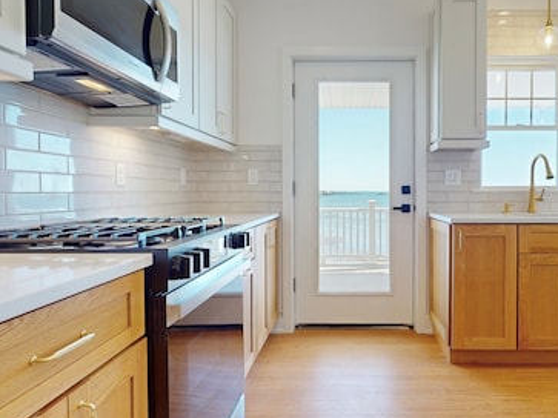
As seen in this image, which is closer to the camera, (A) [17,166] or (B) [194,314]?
(B) [194,314]

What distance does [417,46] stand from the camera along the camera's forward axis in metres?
3.19

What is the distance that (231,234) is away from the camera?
195 centimetres

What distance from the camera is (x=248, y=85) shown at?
3.39m

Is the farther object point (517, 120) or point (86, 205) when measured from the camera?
point (517, 120)

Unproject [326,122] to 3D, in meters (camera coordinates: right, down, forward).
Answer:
(0.35, -0.63, 3.39)

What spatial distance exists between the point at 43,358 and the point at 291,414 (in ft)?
5.08

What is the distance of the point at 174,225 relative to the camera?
1696 mm

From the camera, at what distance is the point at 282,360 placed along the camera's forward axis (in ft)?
9.26

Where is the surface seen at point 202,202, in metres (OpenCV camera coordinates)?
(-0.52, -0.05, 3.46)

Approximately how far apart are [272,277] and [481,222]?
137 cm

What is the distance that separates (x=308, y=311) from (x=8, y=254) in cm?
243

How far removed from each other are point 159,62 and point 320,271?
206 centimetres

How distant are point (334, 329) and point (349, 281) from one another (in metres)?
0.35

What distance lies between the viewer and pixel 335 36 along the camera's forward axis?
328 centimetres

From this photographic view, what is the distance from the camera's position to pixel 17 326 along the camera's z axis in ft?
2.60

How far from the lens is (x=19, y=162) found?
174cm

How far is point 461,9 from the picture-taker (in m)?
2.83

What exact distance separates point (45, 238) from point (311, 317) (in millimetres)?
2355

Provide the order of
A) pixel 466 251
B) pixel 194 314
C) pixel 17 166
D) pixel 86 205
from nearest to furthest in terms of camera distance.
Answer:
pixel 194 314 < pixel 17 166 < pixel 86 205 < pixel 466 251

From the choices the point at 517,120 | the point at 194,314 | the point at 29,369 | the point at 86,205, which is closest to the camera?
the point at 29,369

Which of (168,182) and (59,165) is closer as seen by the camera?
(59,165)

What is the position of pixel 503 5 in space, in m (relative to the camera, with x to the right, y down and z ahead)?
(1.56, -1.42, 3.09)
